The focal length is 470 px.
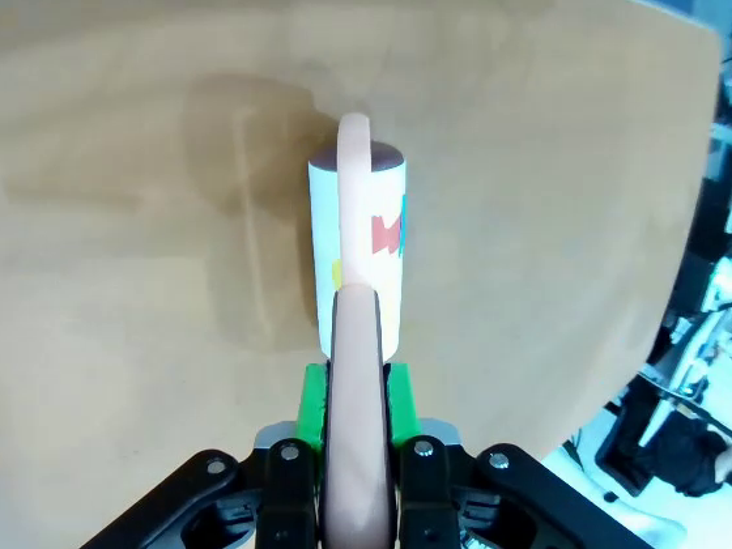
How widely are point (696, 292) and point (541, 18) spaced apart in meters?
1.577

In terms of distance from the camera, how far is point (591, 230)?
39.6 cm

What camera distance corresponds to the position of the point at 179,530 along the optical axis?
8.1cm

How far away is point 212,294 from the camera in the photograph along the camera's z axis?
20.5 cm

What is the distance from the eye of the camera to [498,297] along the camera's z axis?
0.344 metres

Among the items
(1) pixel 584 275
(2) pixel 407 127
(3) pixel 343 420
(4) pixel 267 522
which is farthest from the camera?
(1) pixel 584 275

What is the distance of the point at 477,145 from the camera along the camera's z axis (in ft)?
0.867

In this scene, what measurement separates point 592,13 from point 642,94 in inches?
5.20

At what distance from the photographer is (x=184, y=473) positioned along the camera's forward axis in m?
0.093

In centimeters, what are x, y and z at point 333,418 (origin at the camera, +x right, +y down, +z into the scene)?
(-0.8, 3.7, 11.7)

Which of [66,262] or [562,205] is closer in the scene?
[66,262]

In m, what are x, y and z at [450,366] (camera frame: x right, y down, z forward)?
(0.063, 0.069, 0.345)

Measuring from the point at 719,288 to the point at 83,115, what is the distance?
1.845 m

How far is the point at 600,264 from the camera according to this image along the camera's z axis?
44.1 centimetres

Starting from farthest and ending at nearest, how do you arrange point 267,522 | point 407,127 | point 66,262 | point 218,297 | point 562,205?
point 562,205 > point 407,127 > point 218,297 > point 66,262 > point 267,522

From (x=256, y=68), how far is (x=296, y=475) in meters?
0.149

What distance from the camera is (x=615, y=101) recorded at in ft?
1.114

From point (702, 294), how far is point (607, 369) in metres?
1.134

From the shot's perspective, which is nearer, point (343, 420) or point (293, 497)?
point (293, 497)

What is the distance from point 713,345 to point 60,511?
2.424 metres

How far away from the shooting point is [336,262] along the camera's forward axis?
0.197 m

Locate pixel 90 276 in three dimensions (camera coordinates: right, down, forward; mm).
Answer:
(-109, 1, 167)
